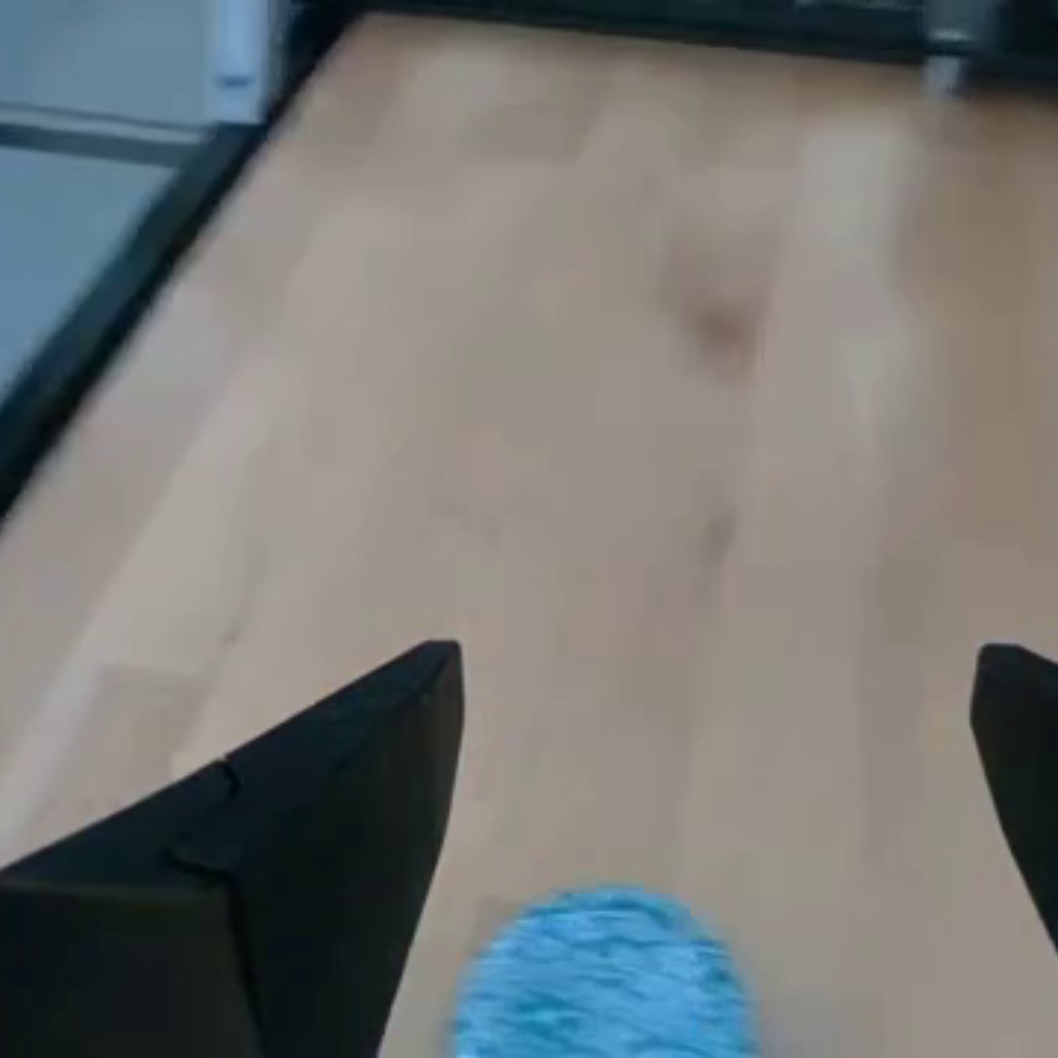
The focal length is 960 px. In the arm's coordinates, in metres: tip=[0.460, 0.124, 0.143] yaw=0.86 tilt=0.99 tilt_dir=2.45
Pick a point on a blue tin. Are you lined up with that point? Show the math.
Blue tin: at (598, 988)
Spot straight below the gripper: (698, 930)
Gap right in the picture ≈ -0.021 m
Gap up in the picture ≈ -0.011 m
Picture right, in the arm's axes = (cos(yaw), sin(yaw)) = (cos(0.86), sin(0.86)) = (0.652, 0.758)
Picture up, in the arm's axes = (-sin(yaw), cos(yaw)) = (-0.758, 0.652)
Move = gap right * picture right + gap up * picture up = -0.021 * (0.652, 0.758) + (-0.011) * (-0.758, 0.652) = (-0.005, -0.023) m
Target = tip + move = (0.460, 0.124) + (-0.005, -0.023) = (0.455, 0.101) m
Distance to move = sqrt((-0.005)^2 + (-0.023)^2) = 0.024 m
Lined up (within 0.02 m)? 0.024 >= 0.02, so no
